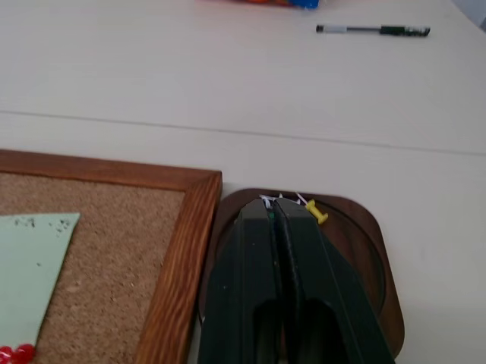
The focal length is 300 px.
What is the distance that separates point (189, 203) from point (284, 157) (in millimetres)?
84

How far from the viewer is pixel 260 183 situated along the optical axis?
0.653ft

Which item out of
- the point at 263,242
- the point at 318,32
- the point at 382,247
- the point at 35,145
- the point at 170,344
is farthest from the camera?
the point at 318,32

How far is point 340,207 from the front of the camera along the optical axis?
0.170 meters

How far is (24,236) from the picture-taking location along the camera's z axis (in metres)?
0.152

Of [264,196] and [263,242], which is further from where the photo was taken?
[264,196]

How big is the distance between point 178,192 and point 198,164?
3.8 centimetres

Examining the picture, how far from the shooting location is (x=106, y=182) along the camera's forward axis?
179mm

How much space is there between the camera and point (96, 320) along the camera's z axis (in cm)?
12.6

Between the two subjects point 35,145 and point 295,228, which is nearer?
point 295,228

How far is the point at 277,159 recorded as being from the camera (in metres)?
0.215

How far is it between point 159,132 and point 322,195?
13.3 centimetres

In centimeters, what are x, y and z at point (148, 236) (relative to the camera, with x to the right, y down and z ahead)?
(-4.7, 2.9, 15.5)

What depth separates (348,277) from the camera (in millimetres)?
63

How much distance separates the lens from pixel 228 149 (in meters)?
0.222

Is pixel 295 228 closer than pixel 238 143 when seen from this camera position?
Yes

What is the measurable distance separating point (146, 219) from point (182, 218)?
20mm

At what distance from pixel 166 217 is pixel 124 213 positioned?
0.077ft

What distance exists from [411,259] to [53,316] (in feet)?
0.582

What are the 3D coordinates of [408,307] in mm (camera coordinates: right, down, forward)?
(81, 61, 140)

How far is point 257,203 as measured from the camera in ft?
0.293

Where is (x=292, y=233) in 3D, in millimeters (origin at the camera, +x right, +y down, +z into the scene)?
(13, 13, 72)

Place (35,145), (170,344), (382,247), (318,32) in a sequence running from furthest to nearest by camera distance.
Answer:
(318,32), (35,145), (382,247), (170,344)
